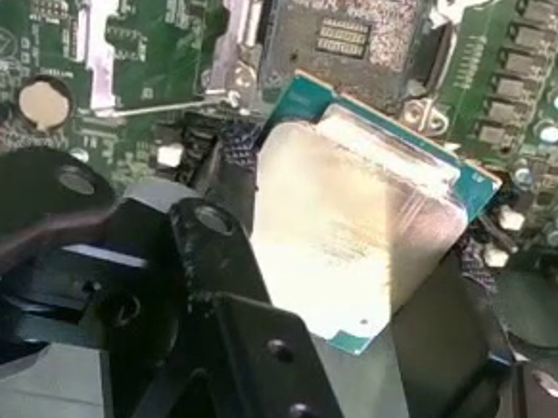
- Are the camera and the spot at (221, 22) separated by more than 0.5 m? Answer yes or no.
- no
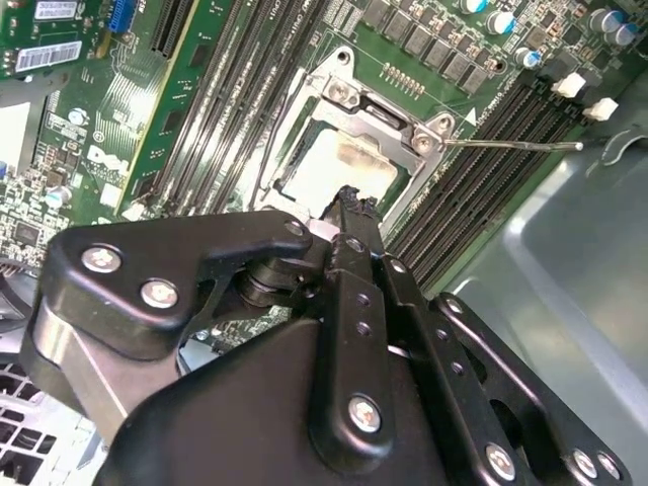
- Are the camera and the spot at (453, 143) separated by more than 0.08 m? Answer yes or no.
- yes
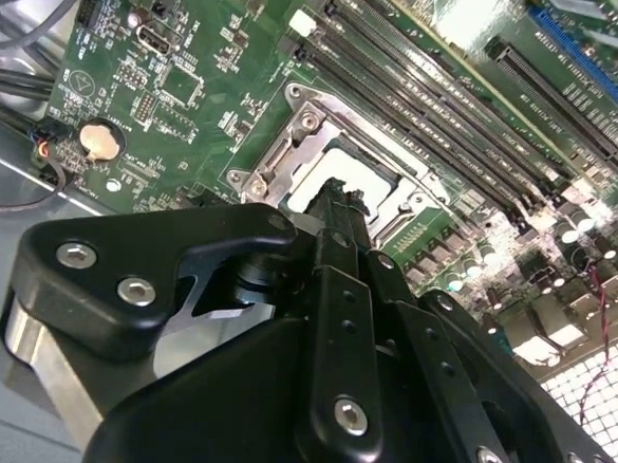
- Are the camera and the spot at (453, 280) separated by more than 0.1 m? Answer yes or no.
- yes
